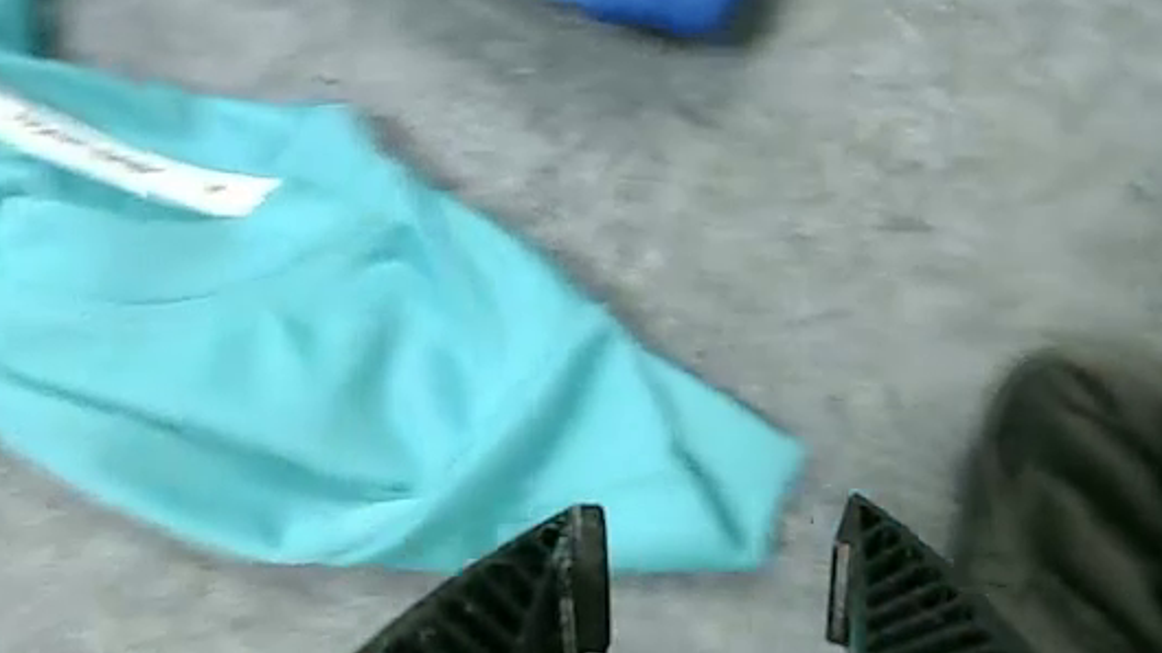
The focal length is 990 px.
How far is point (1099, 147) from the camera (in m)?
0.227
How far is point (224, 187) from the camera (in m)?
0.213
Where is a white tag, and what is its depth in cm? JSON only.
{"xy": [126, 161], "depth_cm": 21.1}
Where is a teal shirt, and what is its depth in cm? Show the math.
Pixel: (347, 386)
Endpoints: (122, 510), (405, 167)
Size in the image = sqrt((405 - 122)**2 + (510 - 167)**2) = 445 px
Physical size ~ 8.8 cm
Depth = focal length * physical size / size in the image = 990 * 8.8 / 445 = 19.6 cm
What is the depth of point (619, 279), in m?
0.223
